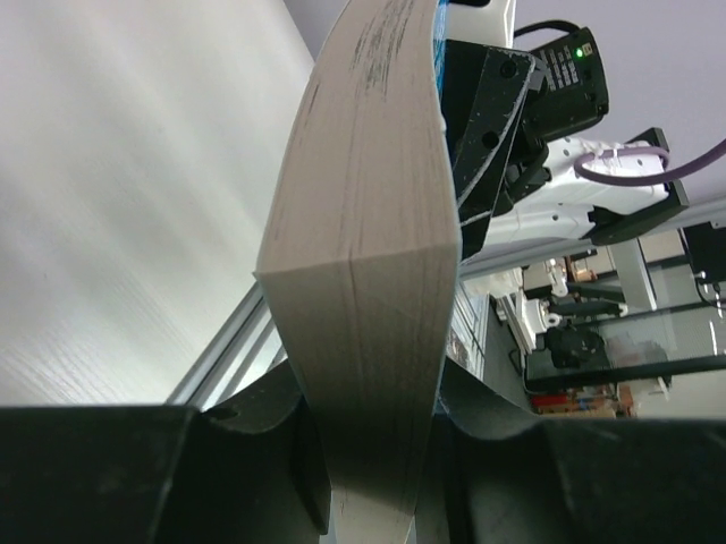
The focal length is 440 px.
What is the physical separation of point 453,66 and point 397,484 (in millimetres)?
191

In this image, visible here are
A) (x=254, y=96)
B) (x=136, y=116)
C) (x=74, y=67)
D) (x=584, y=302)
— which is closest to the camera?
(x=74, y=67)

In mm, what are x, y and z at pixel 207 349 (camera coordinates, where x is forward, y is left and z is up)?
(398, 146, -69)

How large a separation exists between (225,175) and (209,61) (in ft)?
0.447

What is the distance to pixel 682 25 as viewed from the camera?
625 millimetres

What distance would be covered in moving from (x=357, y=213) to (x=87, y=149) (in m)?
0.356

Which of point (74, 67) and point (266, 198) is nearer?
point (74, 67)

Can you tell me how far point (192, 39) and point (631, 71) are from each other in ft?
2.050

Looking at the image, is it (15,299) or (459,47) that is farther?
(15,299)

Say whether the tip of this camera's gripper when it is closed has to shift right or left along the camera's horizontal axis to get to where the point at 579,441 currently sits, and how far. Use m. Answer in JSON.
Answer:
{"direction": "right", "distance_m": 0.018}

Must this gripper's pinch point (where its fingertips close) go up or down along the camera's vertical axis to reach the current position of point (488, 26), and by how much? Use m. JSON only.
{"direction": "up", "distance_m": 0.145}

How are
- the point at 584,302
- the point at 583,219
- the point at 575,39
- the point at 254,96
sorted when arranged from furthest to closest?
the point at 584,302 → the point at 254,96 → the point at 583,219 → the point at 575,39

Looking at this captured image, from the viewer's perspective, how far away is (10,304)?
273mm

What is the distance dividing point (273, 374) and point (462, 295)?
3.322 ft

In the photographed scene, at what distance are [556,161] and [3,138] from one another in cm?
41.9

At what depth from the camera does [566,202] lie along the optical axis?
0.436m

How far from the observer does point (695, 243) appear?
857 millimetres

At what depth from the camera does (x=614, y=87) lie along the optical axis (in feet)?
2.249

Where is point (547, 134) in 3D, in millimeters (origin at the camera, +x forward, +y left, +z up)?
(292, -118, 92)

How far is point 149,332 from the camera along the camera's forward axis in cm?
35.1

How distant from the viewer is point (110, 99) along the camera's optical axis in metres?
0.368

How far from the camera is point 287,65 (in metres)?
0.638

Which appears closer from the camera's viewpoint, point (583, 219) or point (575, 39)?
point (575, 39)

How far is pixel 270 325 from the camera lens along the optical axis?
0.479 meters

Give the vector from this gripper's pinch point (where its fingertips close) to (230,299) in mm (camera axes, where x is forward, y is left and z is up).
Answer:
(287, 137, -8)

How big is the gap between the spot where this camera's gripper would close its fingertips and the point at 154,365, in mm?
267

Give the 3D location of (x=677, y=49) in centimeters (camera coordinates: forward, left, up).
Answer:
(64.2, -45.2, 32.7)
